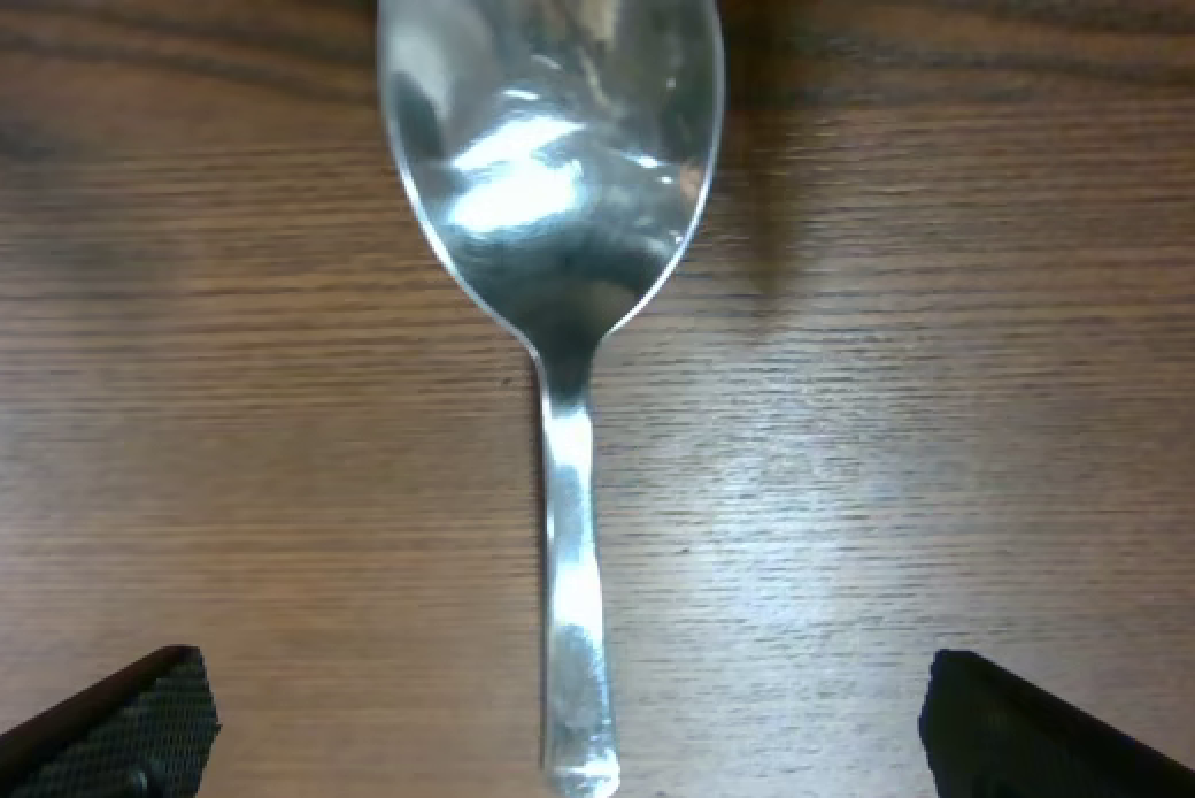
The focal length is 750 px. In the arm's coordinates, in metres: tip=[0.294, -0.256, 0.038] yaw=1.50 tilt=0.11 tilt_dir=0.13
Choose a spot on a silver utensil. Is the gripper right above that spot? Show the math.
Silver utensil: at (552, 95)
Going straight down, the gripper lands at: (553, 486)
Gap right in the image ≈ 0.000 m
Gap up in the image ≈ 0.065 m
Image right, in the arm's axes = (cos(yaw), sin(yaw)) = (cos(1.50), sin(1.50)) = (0.071, 0.997)
Image up, in the arm's axes = (-sin(yaw), cos(yaw)) = (-0.997, 0.071)
Move = gap right × image right + gap up × image up = 0.000 × (0.071, 0.997) + 0.065 × (-0.997, 0.071) = (-0.065, 0.005) m
Target = tip + move = (0.294, -0.256) + (-0.065, 0.005) = (0.229, -0.251) m
Length of the move = √((-0.065)² + 0.005²) = 0.065 m
Lined up (within 0.02 m)? 0.065 ≥ 0.02, so no
